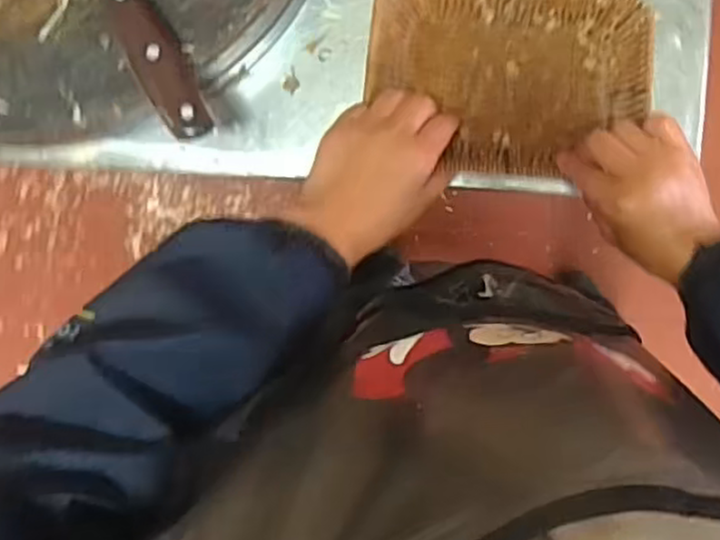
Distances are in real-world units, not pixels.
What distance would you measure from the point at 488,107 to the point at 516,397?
0.286 m

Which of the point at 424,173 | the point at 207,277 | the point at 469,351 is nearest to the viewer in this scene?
the point at 469,351

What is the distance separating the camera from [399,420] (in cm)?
28.4

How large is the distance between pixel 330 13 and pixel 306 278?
248mm

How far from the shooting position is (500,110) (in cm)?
49.9

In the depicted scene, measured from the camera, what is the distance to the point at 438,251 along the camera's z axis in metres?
1.369

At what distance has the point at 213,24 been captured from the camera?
472 mm

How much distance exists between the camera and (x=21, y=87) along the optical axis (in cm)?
49.6

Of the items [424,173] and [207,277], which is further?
[424,173]

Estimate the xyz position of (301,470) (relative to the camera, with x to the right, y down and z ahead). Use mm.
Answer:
(-17, 68, 267)

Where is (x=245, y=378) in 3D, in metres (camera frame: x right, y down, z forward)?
(-0.049, 0.048, 0.354)

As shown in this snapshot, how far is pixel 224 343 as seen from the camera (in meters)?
0.359

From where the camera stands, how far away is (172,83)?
465mm

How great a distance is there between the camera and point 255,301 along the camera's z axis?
1.205 feet

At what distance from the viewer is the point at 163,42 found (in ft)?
1.516

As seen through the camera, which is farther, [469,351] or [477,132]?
[477,132]

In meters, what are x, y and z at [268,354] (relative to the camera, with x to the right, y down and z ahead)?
(-0.040, 0.038, 0.361)

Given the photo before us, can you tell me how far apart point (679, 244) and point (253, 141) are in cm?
32.4

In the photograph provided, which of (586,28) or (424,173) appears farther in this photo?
(586,28)

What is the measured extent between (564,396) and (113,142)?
0.415 meters

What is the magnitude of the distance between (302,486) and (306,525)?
1.9 cm

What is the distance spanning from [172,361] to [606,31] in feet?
1.218

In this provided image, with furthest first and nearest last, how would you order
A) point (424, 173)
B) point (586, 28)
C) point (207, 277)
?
point (586, 28), point (424, 173), point (207, 277)
